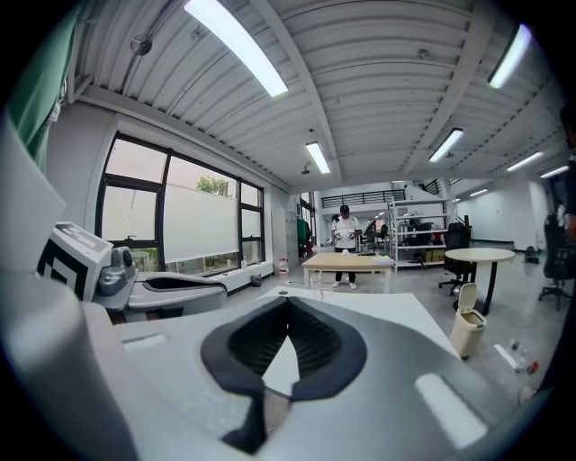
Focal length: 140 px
Prompt: If I drew a straight line from the spot at column 308, row 250 to the spot at column 253, row 237, how long would it be, in metres?
Response: 2.41 m

Prompt: Please estimate how far the spot at column 187, row 193 lies from the spot at column 248, row 226. In metres, please.
Response: 1.69 m

Prompt: Tell me the distance between the camera and the spot at column 248, row 226. In metres, please.
Response: 3.42 m

Prompt: depth check: the spot at column 253, row 237 beyond the spot at column 300, row 266?
Response: no

Prompt: Estimate the camera's range to the spot at column 308, row 250. In metres, please.
Response: 5.15 m

Prompt: Guess how far the spot at column 187, row 193 is from the lens. In metres, please.
Response: 2.01 m

Prompt: Tell me which of the spot at column 402, row 285 and the spot at column 195, row 140 is more distant from the lens.
Response: the spot at column 402, row 285

